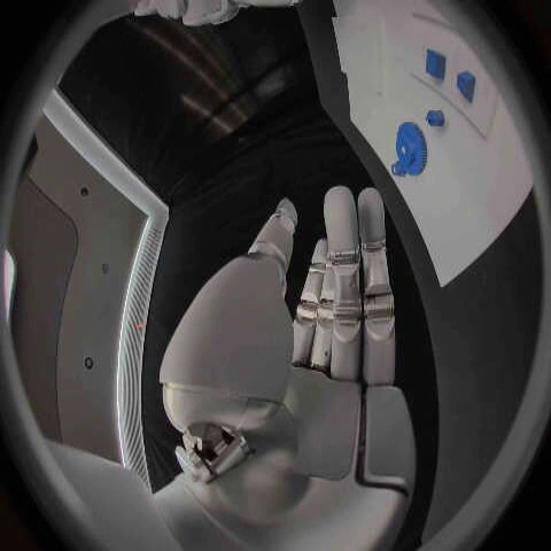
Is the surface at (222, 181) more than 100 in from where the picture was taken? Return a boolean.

False

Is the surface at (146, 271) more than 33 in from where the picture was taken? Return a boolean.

True

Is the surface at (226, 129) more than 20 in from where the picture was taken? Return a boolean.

True

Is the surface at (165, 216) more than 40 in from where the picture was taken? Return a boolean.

True

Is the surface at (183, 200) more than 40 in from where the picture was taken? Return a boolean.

True

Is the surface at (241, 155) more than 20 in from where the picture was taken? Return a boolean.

True

